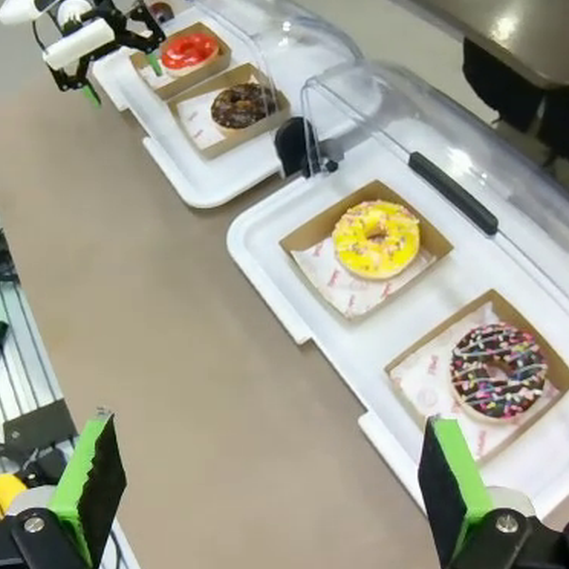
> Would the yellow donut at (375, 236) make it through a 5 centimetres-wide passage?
nope
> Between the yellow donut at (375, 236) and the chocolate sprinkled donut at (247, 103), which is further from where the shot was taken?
the chocolate sprinkled donut
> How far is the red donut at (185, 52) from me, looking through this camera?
approx. 84.5 centimetres
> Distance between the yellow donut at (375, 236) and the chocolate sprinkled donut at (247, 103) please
approx. 29.5 centimetres
